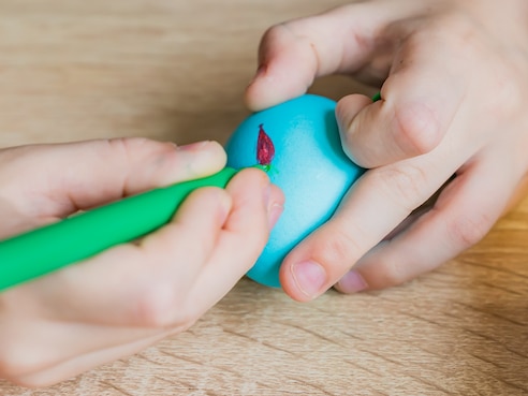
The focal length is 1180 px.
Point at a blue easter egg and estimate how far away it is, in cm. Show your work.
Pixel: (294, 170)
Opposite edges: (277, 286), (301, 97)
Apparent size = √((301 - 277)² + (286 - 97)²) = 191 px
Actual size ≈ 4.6 cm
Distance from the camera = focal length × actual size / apparent size = 1180 × 4.6 / 191 = 28.4 cm
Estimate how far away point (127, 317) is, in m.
0.227
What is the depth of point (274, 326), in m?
0.288
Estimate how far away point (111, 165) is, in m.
0.256
